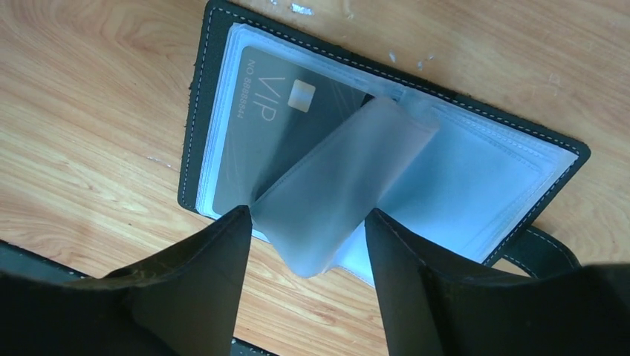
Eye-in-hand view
1. Quick one: left or right to back the gripper off from the card holder seen at [526, 140]?
(A) left (B) right
A
2. In camera-relative terms, what left/right, up/down and forward/back movement carries the black credit card seen at [294, 104] to the position of the card holder seen at [526, 140]?
(A) right 8.7 cm, down 1.5 cm, back 0.9 cm (B) left 8.7 cm, down 1.5 cm, back 0.9 cm
A
